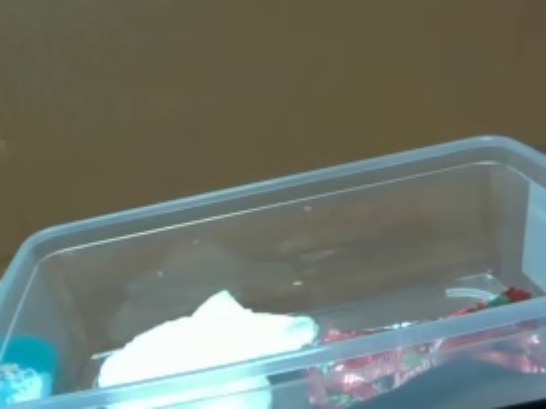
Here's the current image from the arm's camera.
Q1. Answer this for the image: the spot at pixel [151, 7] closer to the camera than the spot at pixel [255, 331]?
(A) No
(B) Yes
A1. (A) No

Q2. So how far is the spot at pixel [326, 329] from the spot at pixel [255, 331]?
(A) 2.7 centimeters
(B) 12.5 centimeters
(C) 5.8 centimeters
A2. (C) 5.8 centimeters

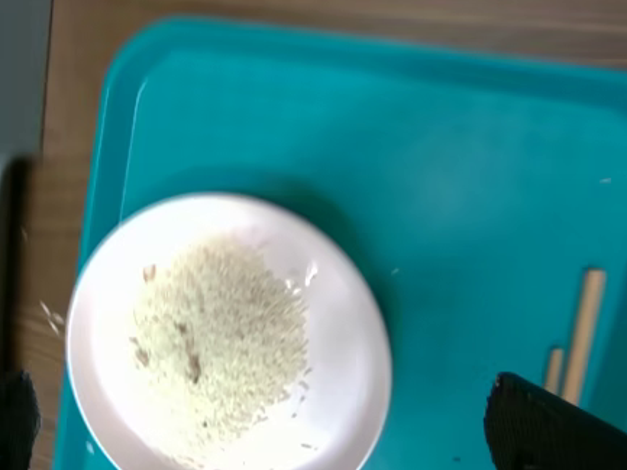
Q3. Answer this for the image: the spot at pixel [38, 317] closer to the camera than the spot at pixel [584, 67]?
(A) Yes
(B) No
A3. (B) No

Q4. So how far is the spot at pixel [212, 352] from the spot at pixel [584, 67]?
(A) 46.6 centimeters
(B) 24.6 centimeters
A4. (B) 24.6 centimeters

